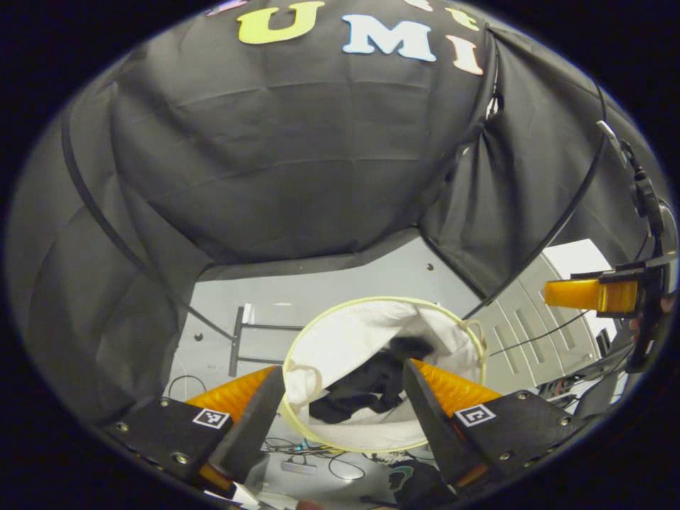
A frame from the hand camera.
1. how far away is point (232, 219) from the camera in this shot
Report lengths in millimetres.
~718 millimetres.
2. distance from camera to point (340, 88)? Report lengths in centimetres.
~42.1 centimetres.
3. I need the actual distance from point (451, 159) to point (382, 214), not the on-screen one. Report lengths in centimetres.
~38.0 centimetres.
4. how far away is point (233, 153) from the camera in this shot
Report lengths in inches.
~20.6 inches.
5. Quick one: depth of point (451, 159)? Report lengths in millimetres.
~713 millimetres.
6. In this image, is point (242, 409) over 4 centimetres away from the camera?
Yes.
